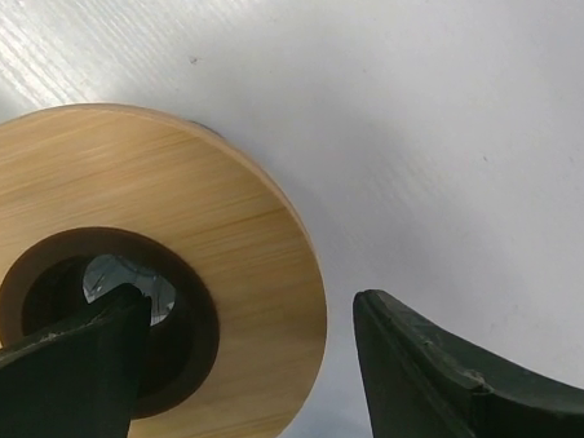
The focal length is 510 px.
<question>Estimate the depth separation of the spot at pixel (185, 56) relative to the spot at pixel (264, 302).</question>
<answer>Approximately 7 centimetres.</answer>
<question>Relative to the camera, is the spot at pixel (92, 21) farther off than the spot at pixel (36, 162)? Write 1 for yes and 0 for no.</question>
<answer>1</answer>
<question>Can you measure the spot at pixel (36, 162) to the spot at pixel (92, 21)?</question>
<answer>Approximately 10 centimetres.</answer>
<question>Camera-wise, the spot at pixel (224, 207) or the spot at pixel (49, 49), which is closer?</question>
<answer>Closer: the spot at pixel (224, 207)</answer>
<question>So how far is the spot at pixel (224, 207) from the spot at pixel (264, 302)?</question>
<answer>Roughly 3 centimetres.</answer>
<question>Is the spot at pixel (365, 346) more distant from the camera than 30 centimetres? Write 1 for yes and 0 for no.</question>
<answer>0</answer>
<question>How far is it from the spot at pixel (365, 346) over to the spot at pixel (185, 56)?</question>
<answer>Roughly 13 centimetres in a straight line.</answer>
